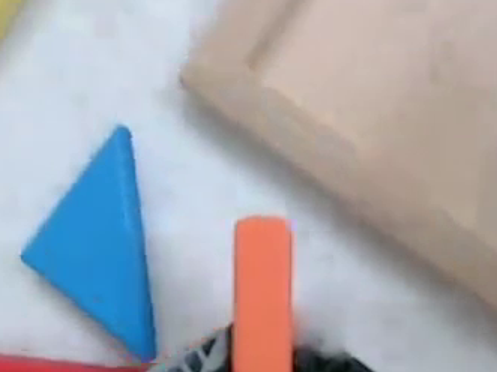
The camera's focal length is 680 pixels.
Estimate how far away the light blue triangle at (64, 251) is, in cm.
14.7
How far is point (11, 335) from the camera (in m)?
0.15
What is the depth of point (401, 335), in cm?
14.6
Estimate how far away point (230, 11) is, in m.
0.15
